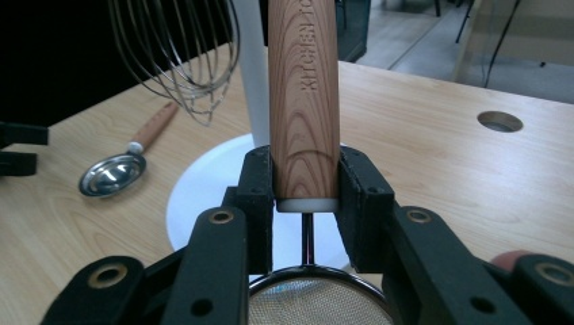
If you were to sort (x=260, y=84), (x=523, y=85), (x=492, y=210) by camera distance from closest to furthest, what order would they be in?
1. (x=260, y=84)
2. (x=492, y=210)
3. (x=523, y=85)

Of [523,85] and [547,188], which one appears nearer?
[547,188]

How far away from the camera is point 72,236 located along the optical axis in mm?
284

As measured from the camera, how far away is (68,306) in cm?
5.0

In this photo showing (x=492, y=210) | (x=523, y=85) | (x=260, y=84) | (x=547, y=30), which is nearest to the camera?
(x=260, y=84)

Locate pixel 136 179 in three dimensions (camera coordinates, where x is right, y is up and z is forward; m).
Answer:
(-0.165, -0.019, 0.323)

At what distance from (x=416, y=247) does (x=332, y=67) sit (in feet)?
0.210

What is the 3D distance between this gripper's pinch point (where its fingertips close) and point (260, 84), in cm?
12.2

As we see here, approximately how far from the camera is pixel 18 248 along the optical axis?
278 millimetres

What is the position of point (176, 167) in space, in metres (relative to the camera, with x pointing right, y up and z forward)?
(-0.130, -0.006, 0.351)

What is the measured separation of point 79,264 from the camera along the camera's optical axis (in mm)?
259

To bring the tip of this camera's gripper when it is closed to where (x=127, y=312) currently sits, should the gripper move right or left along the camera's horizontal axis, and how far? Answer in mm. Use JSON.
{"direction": "left", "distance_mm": 37}

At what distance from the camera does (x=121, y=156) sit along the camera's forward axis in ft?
1.156

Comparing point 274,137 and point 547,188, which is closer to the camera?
point 274,137

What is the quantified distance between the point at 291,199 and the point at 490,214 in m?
0.254

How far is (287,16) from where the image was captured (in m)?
0.098

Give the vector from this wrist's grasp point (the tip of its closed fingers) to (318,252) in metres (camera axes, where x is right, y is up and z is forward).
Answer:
(0.018, -0.067, 0.127)

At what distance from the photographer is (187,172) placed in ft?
1.059

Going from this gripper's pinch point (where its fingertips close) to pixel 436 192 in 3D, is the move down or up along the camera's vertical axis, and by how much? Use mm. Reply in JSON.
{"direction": "down", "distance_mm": 24}

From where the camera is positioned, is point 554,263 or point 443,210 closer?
point 554,263

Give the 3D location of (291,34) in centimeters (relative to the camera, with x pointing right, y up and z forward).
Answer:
(0.2, 4.3, 9.8)

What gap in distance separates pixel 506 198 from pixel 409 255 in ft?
0.930

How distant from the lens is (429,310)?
5.4 centimetres

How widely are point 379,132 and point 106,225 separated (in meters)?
0.324

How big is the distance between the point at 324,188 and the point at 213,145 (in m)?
0.304

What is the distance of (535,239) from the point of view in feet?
0.800

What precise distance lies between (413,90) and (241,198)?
43.9 centimetres
